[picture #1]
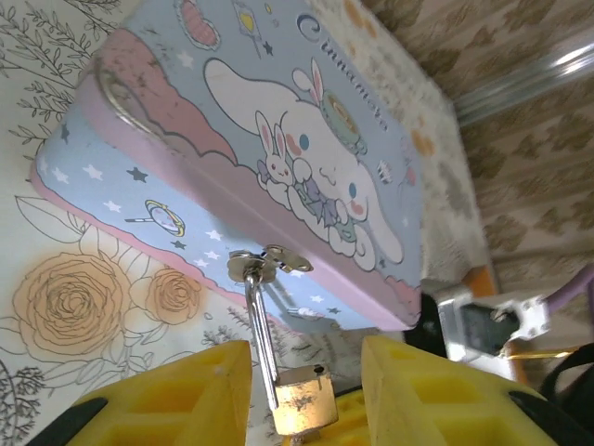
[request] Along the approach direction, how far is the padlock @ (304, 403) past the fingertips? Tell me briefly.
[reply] 4.0 cm forward.
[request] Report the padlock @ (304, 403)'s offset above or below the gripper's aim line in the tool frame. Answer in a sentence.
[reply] Nudge it 7.0 cm down.
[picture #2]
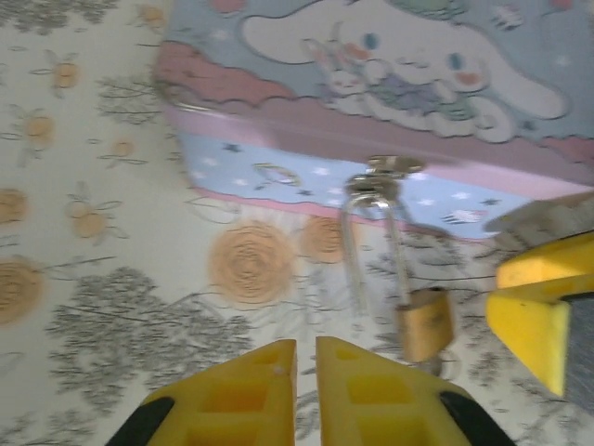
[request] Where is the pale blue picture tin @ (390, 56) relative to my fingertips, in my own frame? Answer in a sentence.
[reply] Move the gripper 3.2 cm to the right, 6.9 cm up and 7.9 cm forward.
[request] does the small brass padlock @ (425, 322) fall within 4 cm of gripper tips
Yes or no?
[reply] no
